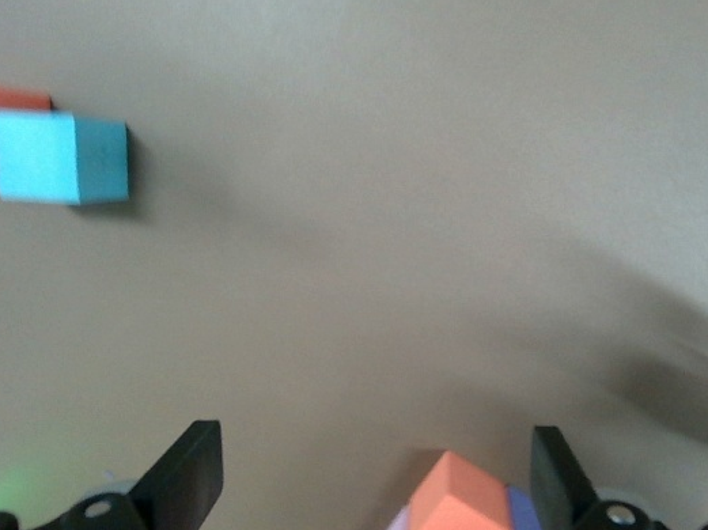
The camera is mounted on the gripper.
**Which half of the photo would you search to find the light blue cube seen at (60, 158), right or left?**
left

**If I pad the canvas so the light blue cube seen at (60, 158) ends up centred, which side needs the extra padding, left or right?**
left

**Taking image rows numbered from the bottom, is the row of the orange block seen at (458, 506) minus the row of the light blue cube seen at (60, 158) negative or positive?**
negative

